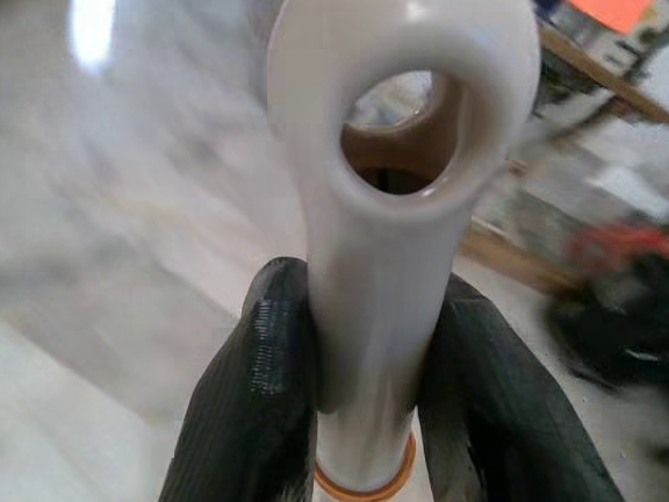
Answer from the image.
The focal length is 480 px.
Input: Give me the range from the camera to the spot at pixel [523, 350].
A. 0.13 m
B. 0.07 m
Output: B.
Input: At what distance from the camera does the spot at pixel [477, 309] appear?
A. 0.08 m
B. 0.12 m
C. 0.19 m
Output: A.
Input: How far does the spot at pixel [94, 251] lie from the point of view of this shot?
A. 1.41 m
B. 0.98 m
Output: B.
